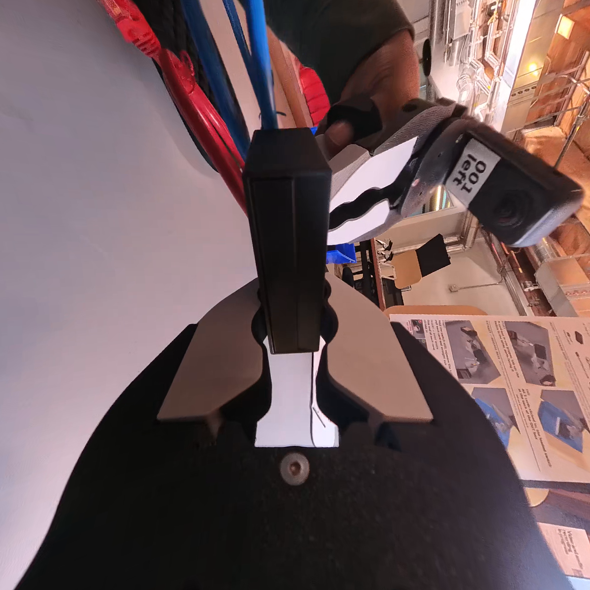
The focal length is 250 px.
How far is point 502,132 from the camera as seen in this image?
345.9 centimetres

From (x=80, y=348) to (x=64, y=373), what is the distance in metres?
0.015

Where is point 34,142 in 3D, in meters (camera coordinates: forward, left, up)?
(0.138, 0.145, 0.085)

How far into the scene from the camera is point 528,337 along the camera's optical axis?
0.496 metres

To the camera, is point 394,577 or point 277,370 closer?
point 394,577

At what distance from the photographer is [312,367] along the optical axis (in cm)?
51.4

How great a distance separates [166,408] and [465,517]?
68 millimetres

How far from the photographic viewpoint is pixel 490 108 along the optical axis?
3.533m

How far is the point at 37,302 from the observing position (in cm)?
12.9

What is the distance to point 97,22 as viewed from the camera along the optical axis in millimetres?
183

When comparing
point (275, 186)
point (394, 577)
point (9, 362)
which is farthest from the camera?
point (9, 362)

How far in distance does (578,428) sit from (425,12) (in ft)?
24.570

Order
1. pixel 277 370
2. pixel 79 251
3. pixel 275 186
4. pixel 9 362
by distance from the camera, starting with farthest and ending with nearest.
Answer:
1. pixel 277 370
2. pixel 79 251
3. pixel 9 362
4. pixel 275 186

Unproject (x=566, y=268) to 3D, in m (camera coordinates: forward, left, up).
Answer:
(2.744, -3.005, 0.293)

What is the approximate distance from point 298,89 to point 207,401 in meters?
0.823

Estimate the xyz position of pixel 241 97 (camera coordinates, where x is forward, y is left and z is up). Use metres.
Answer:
(0.392, 0.085, 0.313)

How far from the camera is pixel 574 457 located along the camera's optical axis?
0.405 metres

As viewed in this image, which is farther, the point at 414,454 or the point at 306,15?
the point at 306,15

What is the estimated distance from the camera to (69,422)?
13.4 centimetres

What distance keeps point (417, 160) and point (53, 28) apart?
0.808 feet

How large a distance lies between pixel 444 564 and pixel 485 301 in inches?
209.88

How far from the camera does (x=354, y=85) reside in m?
0.193
